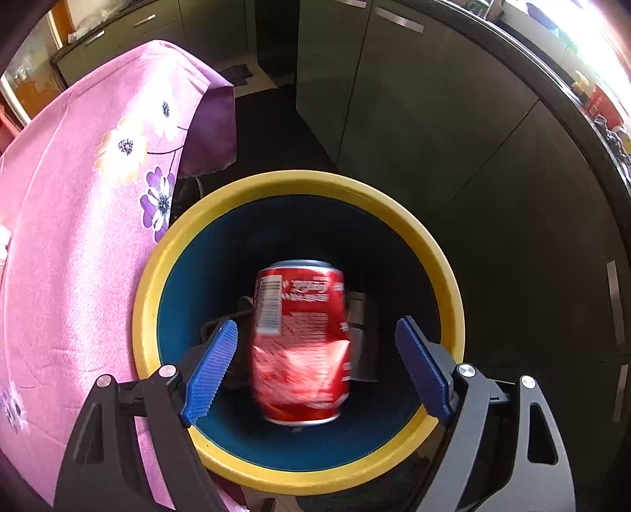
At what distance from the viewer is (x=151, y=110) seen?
14.5 cm

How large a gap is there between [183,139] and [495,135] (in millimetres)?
444

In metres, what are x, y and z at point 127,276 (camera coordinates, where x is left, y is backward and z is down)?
(0.118, -0.121, 0.010)

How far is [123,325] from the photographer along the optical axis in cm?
11.0

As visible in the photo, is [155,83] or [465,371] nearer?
[465,371]

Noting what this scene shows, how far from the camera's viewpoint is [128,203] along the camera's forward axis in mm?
127

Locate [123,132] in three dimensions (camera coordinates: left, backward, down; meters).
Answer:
(0.143, -0.121, -0.096)

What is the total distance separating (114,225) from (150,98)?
129mm

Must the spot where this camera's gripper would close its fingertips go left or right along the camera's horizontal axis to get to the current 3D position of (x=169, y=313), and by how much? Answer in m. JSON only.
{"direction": "left", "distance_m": 0.099}

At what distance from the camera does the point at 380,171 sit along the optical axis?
0.659 m

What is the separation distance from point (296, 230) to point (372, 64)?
1.737ft

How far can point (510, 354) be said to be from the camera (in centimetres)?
39.5

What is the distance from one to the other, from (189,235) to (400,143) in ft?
1.777

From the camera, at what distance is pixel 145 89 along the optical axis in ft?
0.458

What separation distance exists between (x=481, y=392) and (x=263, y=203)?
17.8 centimetres

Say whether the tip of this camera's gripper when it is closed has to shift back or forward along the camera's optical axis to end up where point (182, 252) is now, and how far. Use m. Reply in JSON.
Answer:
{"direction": "forward", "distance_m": 0.021}

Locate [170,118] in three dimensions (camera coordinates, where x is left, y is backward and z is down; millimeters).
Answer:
(135, -172, -134)

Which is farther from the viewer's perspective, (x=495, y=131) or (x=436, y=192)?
(x=436, y=192)

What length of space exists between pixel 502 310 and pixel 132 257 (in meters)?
0.607

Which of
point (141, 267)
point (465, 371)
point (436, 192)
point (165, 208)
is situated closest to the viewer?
point (465, 371)

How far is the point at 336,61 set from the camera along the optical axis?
54.7 centimetres

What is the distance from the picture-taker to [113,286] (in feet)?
0.354

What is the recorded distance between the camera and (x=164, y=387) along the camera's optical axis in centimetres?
6.0

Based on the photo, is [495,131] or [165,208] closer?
[165,208]

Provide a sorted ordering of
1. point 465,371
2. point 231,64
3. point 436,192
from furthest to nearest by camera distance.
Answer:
point 231,64, point 436,192, point 465,371

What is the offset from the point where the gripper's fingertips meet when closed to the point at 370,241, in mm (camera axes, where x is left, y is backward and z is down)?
(-48, -75, -53)

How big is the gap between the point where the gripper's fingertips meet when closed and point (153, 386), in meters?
0.089
